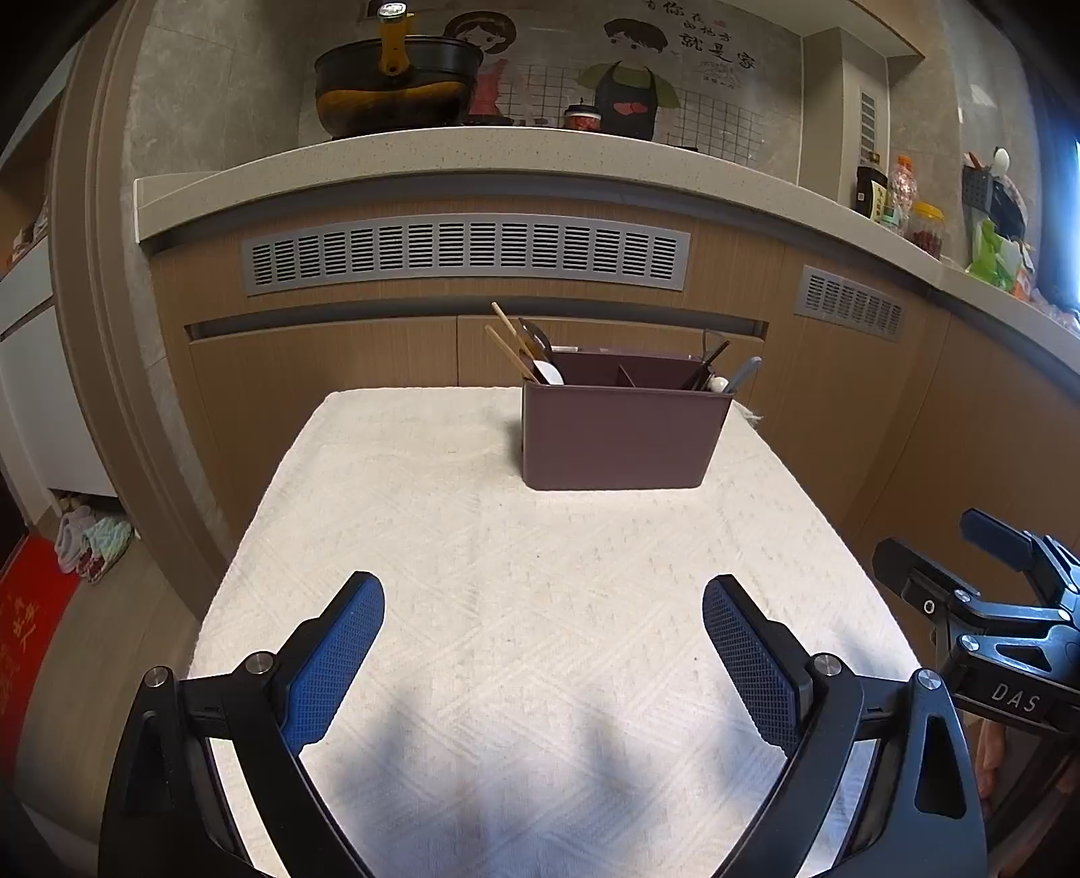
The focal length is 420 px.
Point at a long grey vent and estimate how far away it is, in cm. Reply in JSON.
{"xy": [440, 245], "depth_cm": 44.2}
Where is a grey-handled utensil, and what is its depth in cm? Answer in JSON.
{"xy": [751, 364], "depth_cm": 30.8}
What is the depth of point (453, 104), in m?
0.506
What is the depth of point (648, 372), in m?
0.393
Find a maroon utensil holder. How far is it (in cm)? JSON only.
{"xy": [620, 428], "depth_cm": 34.0}
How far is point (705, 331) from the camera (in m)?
0.530
